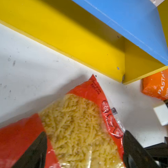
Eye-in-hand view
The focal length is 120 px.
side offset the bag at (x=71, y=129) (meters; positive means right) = -0.019
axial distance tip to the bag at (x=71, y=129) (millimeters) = 67
